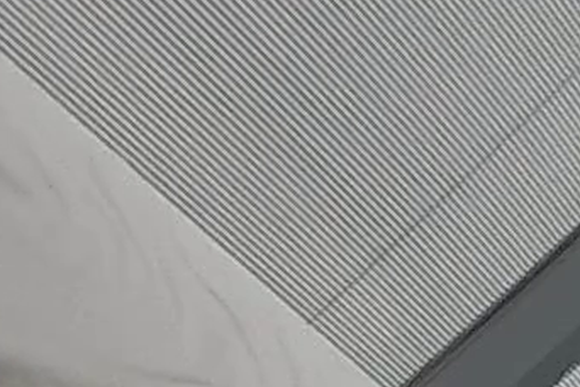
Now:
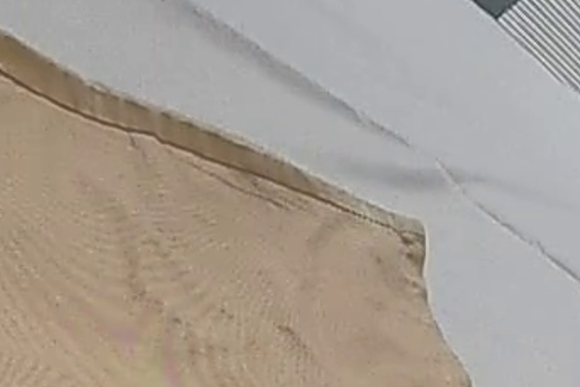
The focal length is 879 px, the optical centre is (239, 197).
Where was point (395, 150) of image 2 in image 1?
out of view
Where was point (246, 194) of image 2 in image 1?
out of view
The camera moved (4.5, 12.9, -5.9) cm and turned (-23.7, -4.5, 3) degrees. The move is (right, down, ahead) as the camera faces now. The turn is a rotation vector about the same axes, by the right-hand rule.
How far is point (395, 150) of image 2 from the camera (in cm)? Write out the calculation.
Same point in image 1: out of view, so can't triangulate
Depth ≈ 62.1 cm
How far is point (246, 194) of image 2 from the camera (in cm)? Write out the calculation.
Same point in image 1: out of view, so can't triangulate
Depth ≈ 43.0 cm
